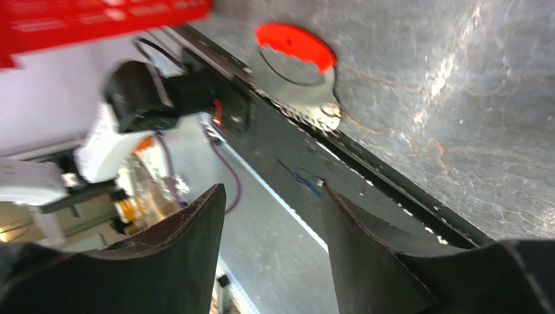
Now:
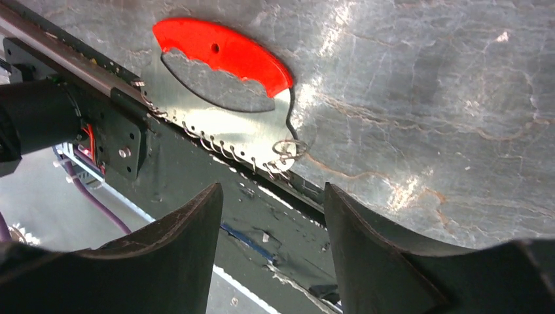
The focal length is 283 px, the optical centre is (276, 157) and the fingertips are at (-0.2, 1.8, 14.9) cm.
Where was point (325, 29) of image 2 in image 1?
[355, 22]
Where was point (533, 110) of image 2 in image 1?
[506, 69]
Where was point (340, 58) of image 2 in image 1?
[365, 41]
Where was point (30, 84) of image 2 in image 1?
[190, 74]
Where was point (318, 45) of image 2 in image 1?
[351, 33]
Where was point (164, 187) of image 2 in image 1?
[259, 144]
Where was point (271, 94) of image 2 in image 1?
[323, 71]
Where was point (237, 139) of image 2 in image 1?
[303, 106]
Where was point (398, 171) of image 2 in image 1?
[410, 126]
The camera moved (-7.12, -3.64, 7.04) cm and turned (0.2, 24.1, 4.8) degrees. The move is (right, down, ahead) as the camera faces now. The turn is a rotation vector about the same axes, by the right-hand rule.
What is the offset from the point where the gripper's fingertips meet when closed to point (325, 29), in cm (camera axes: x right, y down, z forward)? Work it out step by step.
Match in image 1: (355, 22)
Lens distortion: small
With the camera's turn undone = (355, 22) rotated by (-0.2, -24.1, -4.8) degrees = (222, 25)
Parallax in x = 222 − 325 = -103 px
Pixels from centre = 222 − 276 = -54 px
Depth = (focal length × move right − pixels from centre × move ahead) ÷ parallax = (283 × (-7.12) − (-54) × 7.04) ÷ (-103) = (-2014.96 − (-380.16)) ÷ (-103) = -1634.8 ÷ (-103) = 15.9 cm
Right of the camera = (x − centre x) × depth ÷ focal length = (325 − 276) × 15.9 ÷ 283 = 2.8 cm
Down from the camera = (y − centre y) × depth ÷ focal length = (29 − 157) × 15.9 ÷ 283 = -7.2 cm
Offset = (right, down, depth) − fingertips = (2.8, -7.2, 15.9) − (-0.2, 1.8, 14.9) = (3.0, -9.0, 1.0) cm
Is that point where the fingertips would close? no
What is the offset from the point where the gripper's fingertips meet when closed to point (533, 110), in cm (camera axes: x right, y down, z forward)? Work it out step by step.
Match in image 1: (506, 69)
Lens distortion: small
With the camera's turn undone = (506, 69) rotated by (-0.2, -24.1, -4.8) degrees = (346, 76)
Parallax in x = 346 − 533 = -187 px
Pixels from centre = 346 − 276 = 70 px
Depth = (focal length × move right − pixels from centre × move ahead) ÷ parallax = (283 × (-7.12) − 70 × 7.04) ÷ (-187) = (-2014.96 − 492.8) ÷ (-187) = -2507.76 ÷ (-187) = 13.4 cm
Right of the camera = (x − centre x) × depth ÷ focal length = (533 − 276) × 13.4 ÷ 283 = 12.2 cm
Down from the camera = (y − centre y) × depth ÷ focal length = (110 − 157) × 13.4 ÷ 283 = -2.2 cm
Offset = (right, down, depth) − fingertips = (12.2, -2.2, 13.4) − (-0.2, 1.8, 14.9) = (12.4, -4.0, -1.5) cm
Is that point where the fingertips would close? no
